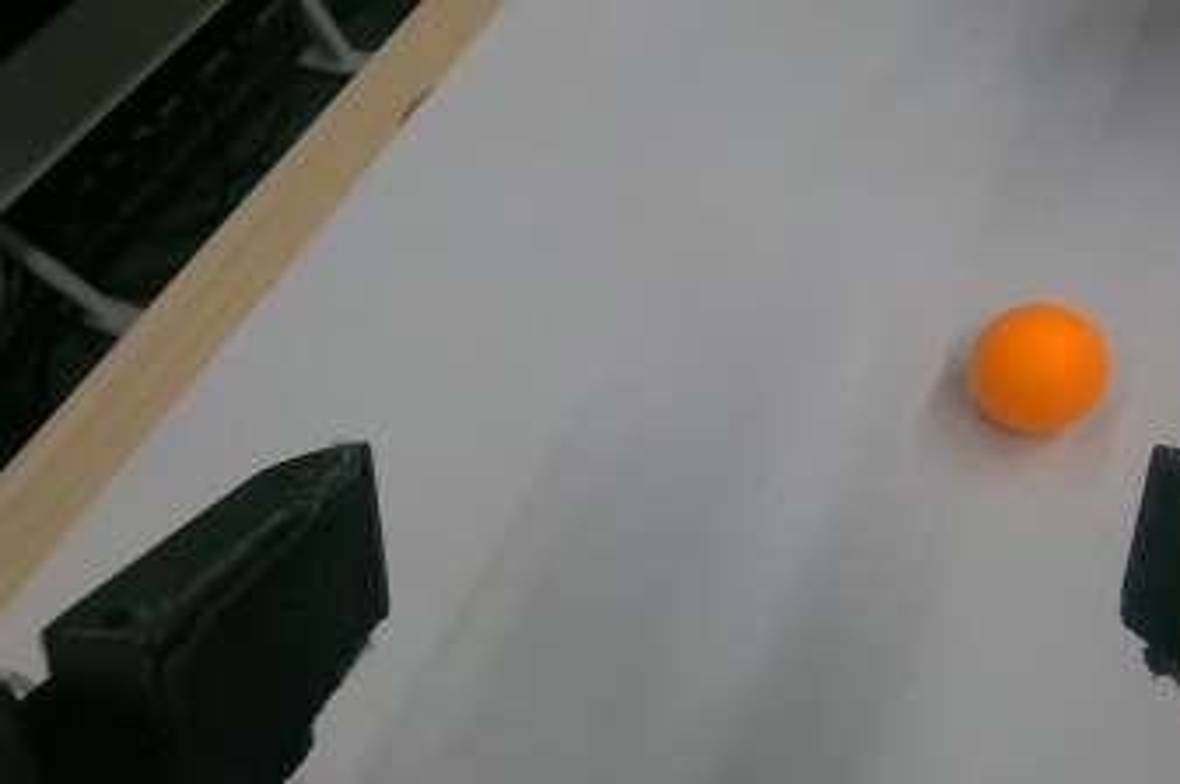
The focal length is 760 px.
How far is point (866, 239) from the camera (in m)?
0.305
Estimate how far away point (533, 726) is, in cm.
23.9
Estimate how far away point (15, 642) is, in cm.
29.7
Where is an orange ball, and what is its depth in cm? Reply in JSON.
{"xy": [1038, 358], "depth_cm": 22.4}
